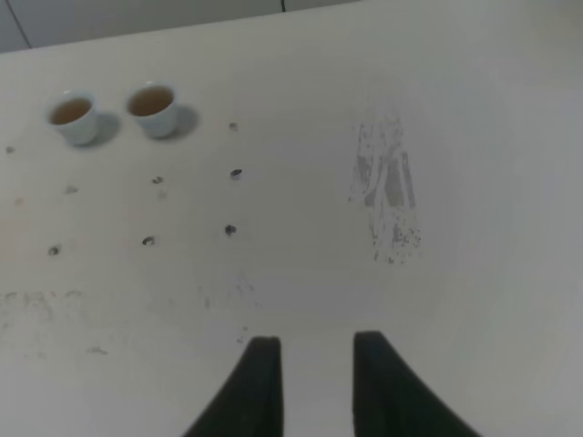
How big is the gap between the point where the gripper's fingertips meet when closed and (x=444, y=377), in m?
0.29

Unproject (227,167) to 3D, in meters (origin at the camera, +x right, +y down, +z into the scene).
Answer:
(-0.065, -0.051, 0.537)

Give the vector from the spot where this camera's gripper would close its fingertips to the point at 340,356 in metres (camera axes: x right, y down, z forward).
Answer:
(0.031, 0.068, 0.278)

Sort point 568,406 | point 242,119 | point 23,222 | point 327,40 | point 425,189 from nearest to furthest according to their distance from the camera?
point 568,406
point 425,189
point 23,222
point 242,119
point 327,40

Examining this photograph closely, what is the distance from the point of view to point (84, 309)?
17.88 inches

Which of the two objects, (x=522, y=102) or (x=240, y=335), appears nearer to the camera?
(x=240, y=335)

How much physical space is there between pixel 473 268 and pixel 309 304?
130mm

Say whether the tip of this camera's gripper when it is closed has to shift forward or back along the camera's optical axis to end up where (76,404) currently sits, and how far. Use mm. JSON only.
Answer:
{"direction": "back", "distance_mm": 32}

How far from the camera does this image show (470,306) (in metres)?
0.41

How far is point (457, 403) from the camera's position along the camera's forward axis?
36.8 centimetres

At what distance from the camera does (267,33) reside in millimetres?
678

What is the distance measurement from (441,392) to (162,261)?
0.809 feet

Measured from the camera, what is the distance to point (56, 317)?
453mm

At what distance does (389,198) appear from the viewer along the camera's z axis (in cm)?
48.6

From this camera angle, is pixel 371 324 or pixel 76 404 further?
pixel 371 324

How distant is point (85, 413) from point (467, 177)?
0.45 m

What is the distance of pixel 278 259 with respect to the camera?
459mm

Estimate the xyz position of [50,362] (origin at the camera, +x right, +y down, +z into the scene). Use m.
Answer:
(-0.185, 0.109, 0.427)

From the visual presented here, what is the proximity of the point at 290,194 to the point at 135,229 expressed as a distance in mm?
143

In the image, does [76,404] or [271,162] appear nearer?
[76,404]

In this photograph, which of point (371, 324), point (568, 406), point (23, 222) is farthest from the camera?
point (23, 222)

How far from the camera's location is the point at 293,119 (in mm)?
570

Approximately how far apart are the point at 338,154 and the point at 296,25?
0.24 meters

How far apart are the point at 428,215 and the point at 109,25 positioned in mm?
547

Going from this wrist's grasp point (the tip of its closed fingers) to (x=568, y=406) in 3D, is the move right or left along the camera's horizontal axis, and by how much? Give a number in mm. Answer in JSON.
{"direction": "right", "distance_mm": 41}

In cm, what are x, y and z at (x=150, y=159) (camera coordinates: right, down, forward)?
(-14.4, -6.1, 56.0)

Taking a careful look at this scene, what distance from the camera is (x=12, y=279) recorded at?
48.5 cm
